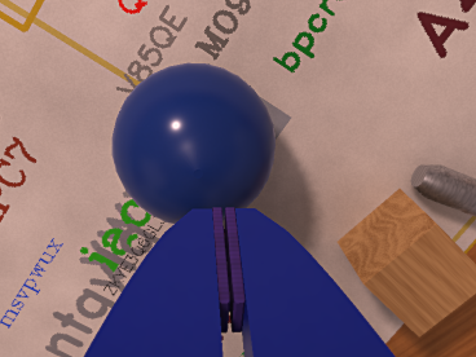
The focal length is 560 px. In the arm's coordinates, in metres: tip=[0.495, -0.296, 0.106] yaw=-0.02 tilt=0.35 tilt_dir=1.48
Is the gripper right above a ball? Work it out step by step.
Ball: at (193, 141)
Going straight down, the gripper lands at: (212, 178)
Gap right in the picture: about -0.006 m
Gap up in the picture: about 0.012 m
Picture right, in the arm's axes = (cos(yaw), sin(yaw)) = (cos(-0.02), sin(-0.02)) = (1.000, -0.020)
Picture up, in the arm's axes = (-sin(yaw), cos(yaw)) = (0.020, 1.000)
Move = gap right * picture right + gap up * picture up = -0.006 * (1.000, -0.020) + 0.012 * (0.020, 1.000) = (-0.006, 0.012) m
Target = tip + move = (0.495, -0.296) + (-0.006, 0.012) = (0.489, -0.284) m
Distance to move = sqrt((-0.006)^2 + 0.012^2) = 0.013 m
Lined up (within 0.02 m)? 0.013 < 0.02, so yes
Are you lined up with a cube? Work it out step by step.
Cube: at (411, 263)
Going straight down, the gripper lands at: (212, 178)
Gap right in the picture: about 0.076 m
Gap up in the picture: about -0.043 m
Picture right, in the arm's axes = (cos(yaw), sin(yaw)) = (cos(-0.02), sin(-0.02)) = (1.000, -0.020)
Picture up, in the arm's axes = (-sin(yaw), cos(yaw)) = (0.020, 1.000)
Move = gap right * picture right + gap up * picture up = 0.076 * (1.000, -0.020) + (-0.043) * (0.020, 1.000) = (0.075, -0.045) m
Target = tip + move = (0.495, -0.296) + (0.075, -0.045) = (0.570, -0.341) m
Distance to move = sqrt(0.075^2 + (-0.045)^2) = 0.087 m
Lined up (within 0.02 m)? 0.087 >= 0.02, so no
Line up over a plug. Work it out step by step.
Plug: at (462, 192)
Going straight down, the gripper lands at: (212, 178)
Gap right in the picture: about 0.102 m
Gap up in the picture: about -0.024 m
Picture right, in the arm's axes = (cos(yaw), sin(yaw)) = (cos(-0.02), sin(-0.02)) = (1.000, -0.020)
Picture up, in the arm's axes = (-sin(yaw), cos(yaw)) = (0.020, 1.000)
Move = gap right * picture right + gap up * picture up = 0.102 * (1.000, -0.020) + (-0.024) * (0.020, 1.000) = (0.102, -0.026) m
Target = tip + move = (0.495, -0.296) + (0.102, -0.026) = (0.597, -0.322) m
Distance to move = sqrt(0.102^2 + (-0.026)^2) = 0.105 m
Lined up already (within 0.02 m)? 0.105 >= 0.02, so no
